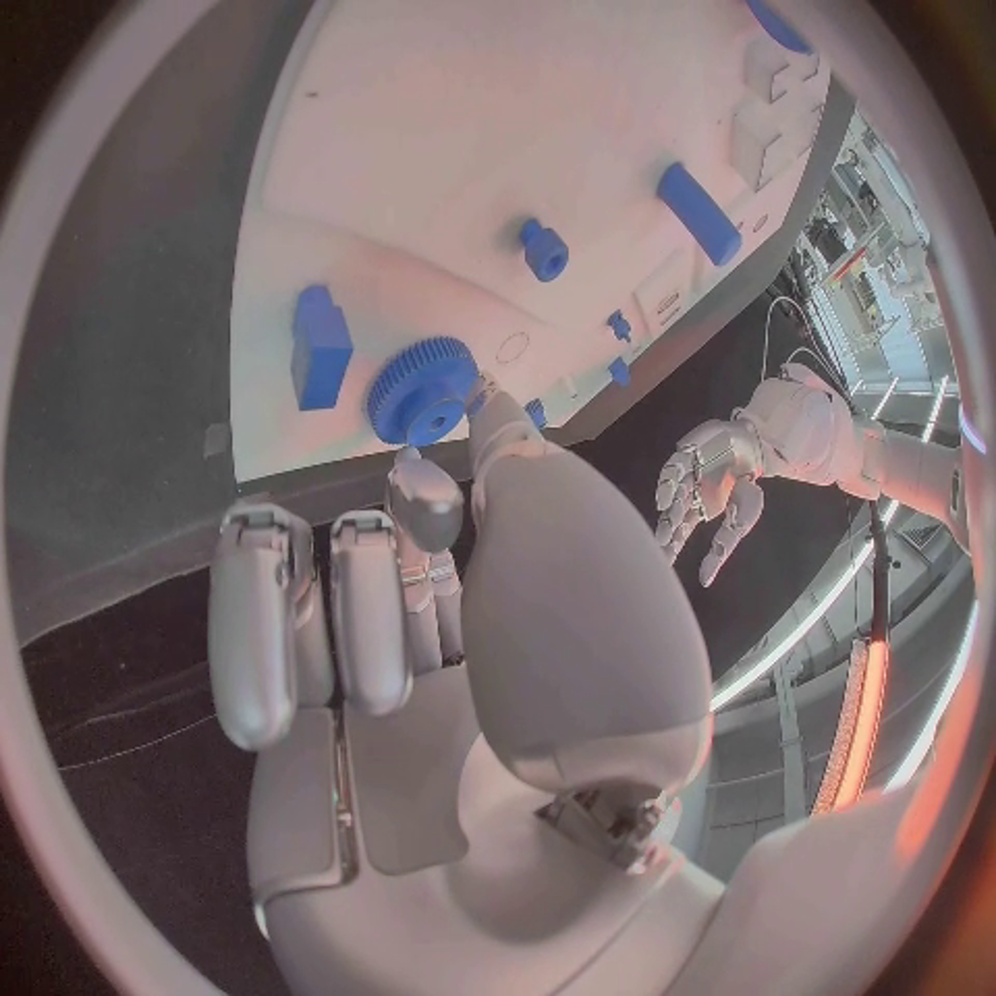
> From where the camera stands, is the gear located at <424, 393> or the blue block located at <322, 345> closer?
The blue block, it seems.
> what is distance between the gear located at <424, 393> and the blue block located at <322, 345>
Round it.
About 3 inches apart.
